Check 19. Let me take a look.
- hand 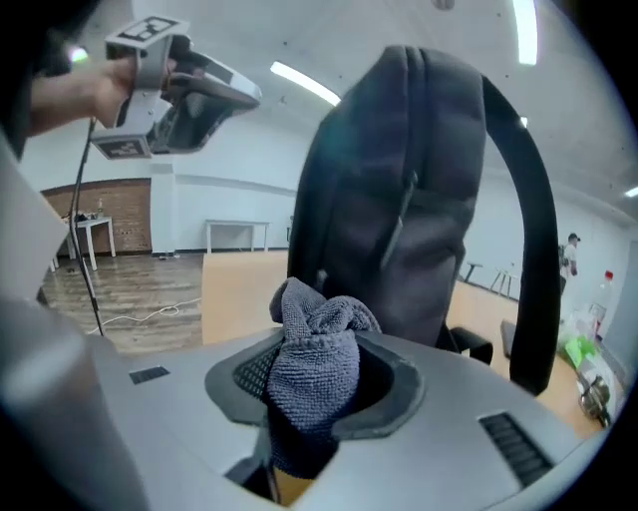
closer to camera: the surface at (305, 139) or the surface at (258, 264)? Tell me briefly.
The surface at (258, 264) is closest.
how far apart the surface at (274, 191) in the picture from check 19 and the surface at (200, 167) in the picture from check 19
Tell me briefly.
They're about 1.60 m apart.
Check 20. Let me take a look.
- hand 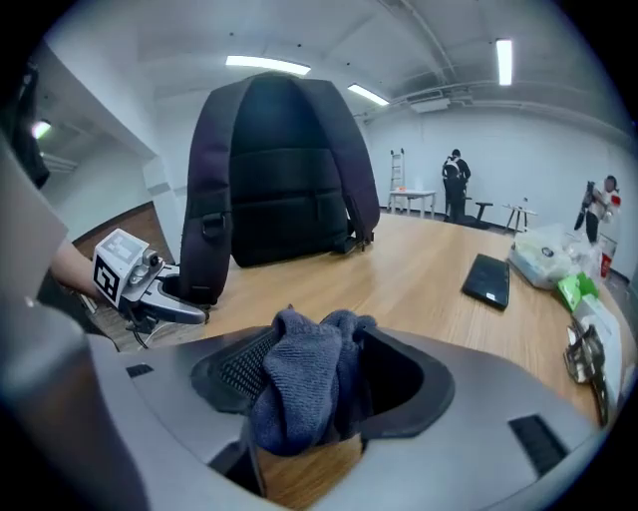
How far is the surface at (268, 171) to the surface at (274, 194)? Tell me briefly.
Around 0.05 m, point to point.
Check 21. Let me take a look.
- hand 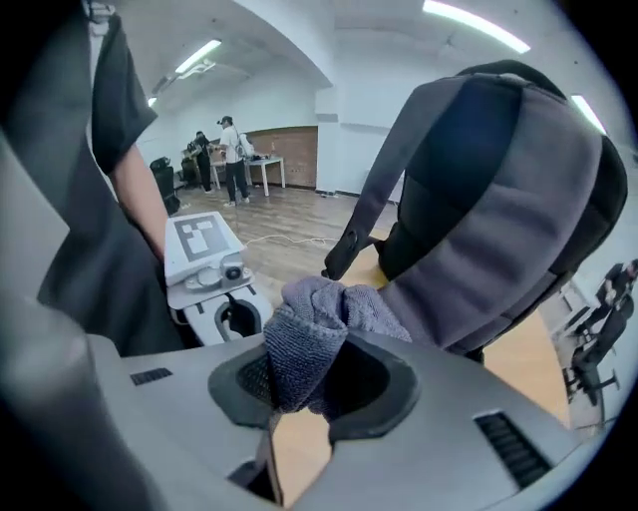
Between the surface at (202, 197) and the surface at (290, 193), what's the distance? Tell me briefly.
Around 2.31 m.
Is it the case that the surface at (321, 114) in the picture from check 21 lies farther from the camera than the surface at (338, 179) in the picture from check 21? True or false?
False.
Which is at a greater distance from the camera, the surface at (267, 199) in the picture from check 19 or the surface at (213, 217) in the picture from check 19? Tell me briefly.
The surface at (267, 199) in the picture from check 19 is deeper.
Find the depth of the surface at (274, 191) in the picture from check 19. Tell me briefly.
It's roughly 3.23 m from the lens.
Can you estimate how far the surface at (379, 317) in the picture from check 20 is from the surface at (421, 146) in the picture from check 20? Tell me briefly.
Best guess: 4.97 m.
